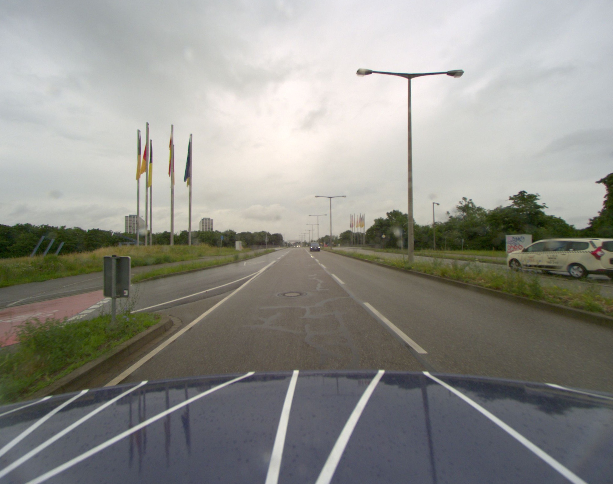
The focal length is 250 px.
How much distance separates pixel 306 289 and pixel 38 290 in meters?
12.0

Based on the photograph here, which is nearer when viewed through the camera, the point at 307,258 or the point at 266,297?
the point at 266,297

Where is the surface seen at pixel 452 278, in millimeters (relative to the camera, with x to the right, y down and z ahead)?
(5246, 1309, 9369)

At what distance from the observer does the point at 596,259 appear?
985 centimetres

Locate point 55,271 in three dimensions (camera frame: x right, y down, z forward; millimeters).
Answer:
(-14865, 1754, 14310)

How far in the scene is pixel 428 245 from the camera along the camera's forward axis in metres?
54.4

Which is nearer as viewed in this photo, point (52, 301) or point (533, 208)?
point (52, 301)

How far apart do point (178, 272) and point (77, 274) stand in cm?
561

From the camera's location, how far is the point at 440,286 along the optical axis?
30.2 ft

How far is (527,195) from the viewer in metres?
40.0

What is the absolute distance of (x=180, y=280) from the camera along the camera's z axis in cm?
1312

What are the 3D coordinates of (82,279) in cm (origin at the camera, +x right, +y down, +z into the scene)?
(-1253, 208, 1355)

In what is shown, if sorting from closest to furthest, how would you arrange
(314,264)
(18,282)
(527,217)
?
1. (18,282)
2. (314,264)
3. (527,217)

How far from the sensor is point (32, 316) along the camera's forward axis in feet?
22.7

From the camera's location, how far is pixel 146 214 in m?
36.8

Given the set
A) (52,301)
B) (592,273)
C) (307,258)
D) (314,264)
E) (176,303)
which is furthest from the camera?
(307,258)

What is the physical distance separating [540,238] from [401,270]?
50657 mm

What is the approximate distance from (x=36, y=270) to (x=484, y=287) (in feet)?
68.8

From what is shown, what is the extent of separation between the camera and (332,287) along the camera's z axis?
974 centimetres

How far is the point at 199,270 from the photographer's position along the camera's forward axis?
17241mm

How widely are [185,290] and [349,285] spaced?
6.53 m

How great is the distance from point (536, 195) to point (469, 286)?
145ft
